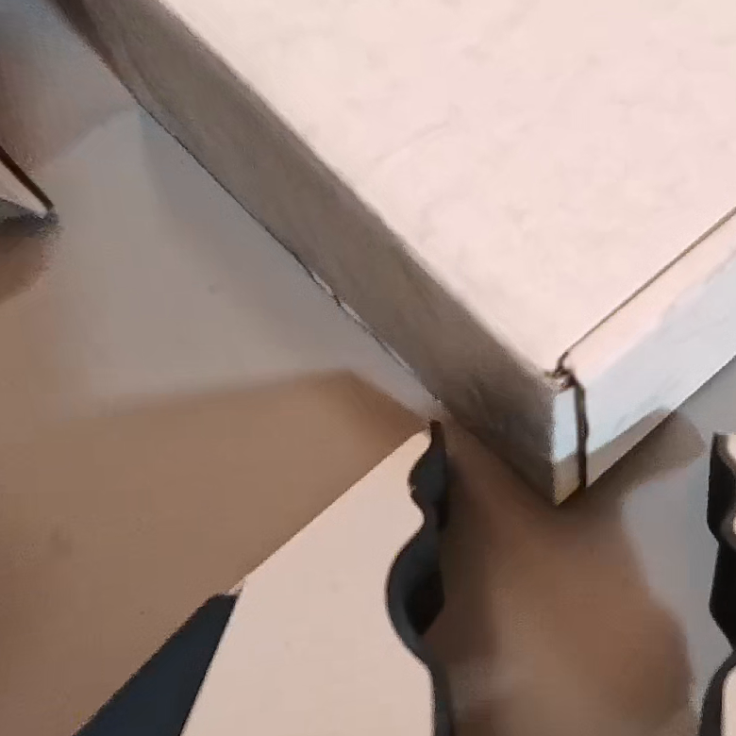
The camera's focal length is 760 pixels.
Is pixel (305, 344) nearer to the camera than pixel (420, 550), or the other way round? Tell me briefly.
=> Of pixel (420, 550) and pixel (305, 344), the one in front from the camera's view is pixel (420, 550).
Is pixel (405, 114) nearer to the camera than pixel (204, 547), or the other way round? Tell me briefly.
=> Of pixel (204, 547) and pixel (405, 114), the one in front from the camera's view is pixel (405, 114).
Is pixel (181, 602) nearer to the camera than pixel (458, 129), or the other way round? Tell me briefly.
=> Of pixel (458, 129) and pixel (181, 602), the one in front from the camera's view is pixel (458, 129).
